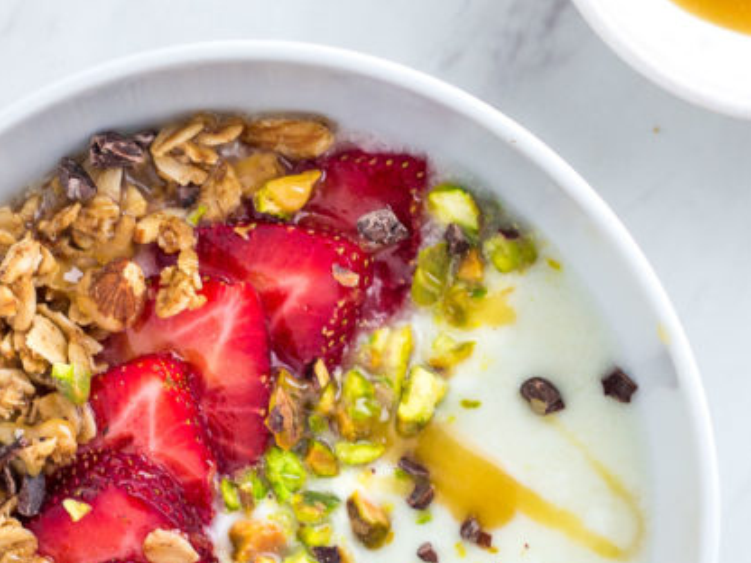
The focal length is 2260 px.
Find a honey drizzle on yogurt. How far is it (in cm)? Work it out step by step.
Pixel: (517, 497)
Opposite edges: (419, 459), (643, 535)
Apparent span = √((643 − 419)² + (535 − 459)²) = 237 px
Actual span ≈ 4.1 cm
Distance from the camera = focal length × actual span / apparent span = 2260 × 4.1 / 237 = 39.1 cm
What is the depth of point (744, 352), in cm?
42.0
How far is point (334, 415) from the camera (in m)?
0.388
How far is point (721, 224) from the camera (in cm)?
41.8
